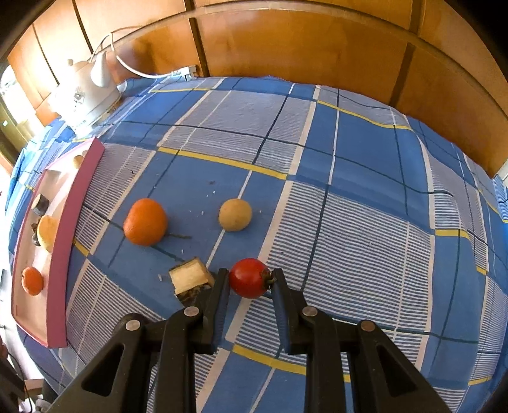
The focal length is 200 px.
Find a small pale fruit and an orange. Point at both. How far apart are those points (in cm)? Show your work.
Small pale fruit: pixel (235, 214), depth ~ 15.0 cm
Orange: pixel (145, 224), depth ~ 14.0 cm
Difference in the image plane ~ 7.2 cm
Depth difference = 15.0 - 14.0 = 1.0 cm
Distance = sqrt(difference in the image plane**2 + depth difference**2) = sqrt(7.2**2 + 1.0**2) = 7.3 cm
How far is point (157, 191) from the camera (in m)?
0.189
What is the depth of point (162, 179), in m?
0.195
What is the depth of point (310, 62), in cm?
24.3
